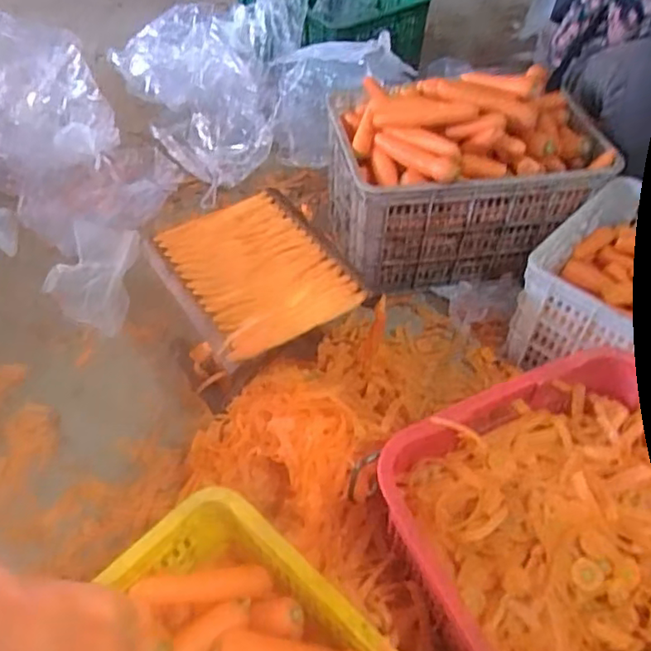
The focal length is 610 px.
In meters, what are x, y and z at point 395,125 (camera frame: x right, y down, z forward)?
(0.137, -0.392, 1.198)

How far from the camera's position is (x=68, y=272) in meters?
1.38

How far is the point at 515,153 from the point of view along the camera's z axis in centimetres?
119.7

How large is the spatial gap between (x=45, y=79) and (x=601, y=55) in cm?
134.5

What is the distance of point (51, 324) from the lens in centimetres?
131.1

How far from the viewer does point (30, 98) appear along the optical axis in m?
1.57

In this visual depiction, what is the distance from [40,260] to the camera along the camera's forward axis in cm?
138.6

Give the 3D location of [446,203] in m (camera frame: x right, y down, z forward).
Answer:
(0.236, -0.238, 1.192)

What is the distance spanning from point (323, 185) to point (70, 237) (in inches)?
24.89

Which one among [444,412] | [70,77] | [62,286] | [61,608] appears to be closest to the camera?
[61,608]

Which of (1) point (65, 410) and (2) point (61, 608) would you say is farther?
(1) point (65, 410)

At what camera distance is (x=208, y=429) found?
3.585 feet

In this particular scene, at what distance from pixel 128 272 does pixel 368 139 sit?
0.60 metres

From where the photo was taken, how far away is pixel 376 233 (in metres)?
1.24

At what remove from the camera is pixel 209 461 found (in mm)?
1017

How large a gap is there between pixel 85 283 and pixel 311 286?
67.1 cm

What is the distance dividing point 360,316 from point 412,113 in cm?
42.3

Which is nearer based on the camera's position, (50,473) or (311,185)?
(50,473)

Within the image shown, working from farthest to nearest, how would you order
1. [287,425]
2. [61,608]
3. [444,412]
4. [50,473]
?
[50,473], [287,425], [444,412], [61,608]

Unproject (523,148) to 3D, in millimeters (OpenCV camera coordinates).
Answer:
(387, -347, 1199)

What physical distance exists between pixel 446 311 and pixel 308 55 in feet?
2.33

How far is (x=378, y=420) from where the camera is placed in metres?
0.94

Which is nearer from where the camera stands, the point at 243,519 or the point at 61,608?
the point at 61,608
